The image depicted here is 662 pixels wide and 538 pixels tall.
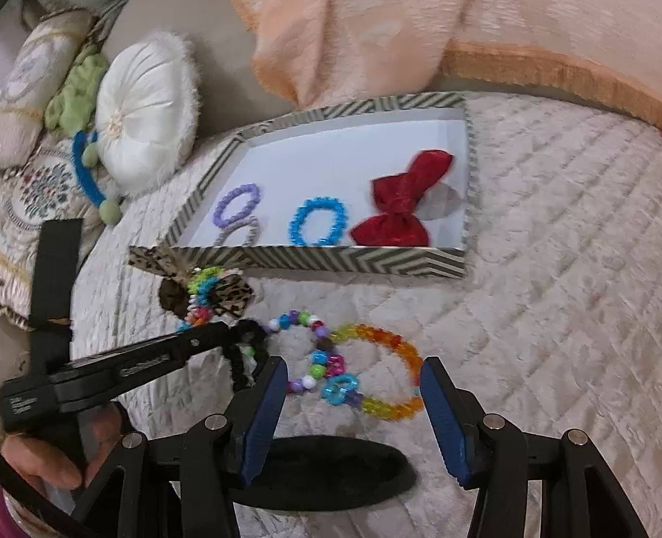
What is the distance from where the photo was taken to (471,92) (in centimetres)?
33.1

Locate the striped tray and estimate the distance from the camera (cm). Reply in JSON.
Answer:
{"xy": [346, 262], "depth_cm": 21.8}

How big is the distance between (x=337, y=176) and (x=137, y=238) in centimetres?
38.5

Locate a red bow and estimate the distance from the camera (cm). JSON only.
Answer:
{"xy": [402, 216], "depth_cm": 21.9}

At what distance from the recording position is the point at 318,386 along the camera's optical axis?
187mm

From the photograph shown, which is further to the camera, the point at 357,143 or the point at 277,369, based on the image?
the point at 357,143

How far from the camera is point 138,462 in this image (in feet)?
0.173

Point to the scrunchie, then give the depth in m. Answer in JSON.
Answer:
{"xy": [245, 366], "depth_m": 0.209}

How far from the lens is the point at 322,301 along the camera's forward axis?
0.229m

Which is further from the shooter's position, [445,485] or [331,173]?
[331,173]

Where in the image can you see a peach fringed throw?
[443,18]

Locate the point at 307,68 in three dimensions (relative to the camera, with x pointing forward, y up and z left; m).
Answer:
(0.391, 0.315, 0.041)

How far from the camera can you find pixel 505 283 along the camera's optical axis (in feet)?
0.592

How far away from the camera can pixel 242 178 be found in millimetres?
388

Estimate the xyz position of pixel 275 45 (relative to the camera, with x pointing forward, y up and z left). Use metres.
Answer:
(0.356, 0.343, 0.090)

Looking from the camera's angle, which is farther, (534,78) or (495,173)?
(534,78)

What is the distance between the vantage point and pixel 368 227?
0.228 meters

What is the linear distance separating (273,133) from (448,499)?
1.507 ft

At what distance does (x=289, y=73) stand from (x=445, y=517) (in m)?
0.567

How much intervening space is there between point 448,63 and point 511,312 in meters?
0.335

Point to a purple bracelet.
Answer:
[236,204]

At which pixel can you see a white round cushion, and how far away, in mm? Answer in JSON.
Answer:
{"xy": [146, 110], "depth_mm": 441}

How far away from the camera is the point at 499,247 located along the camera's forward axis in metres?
0.197
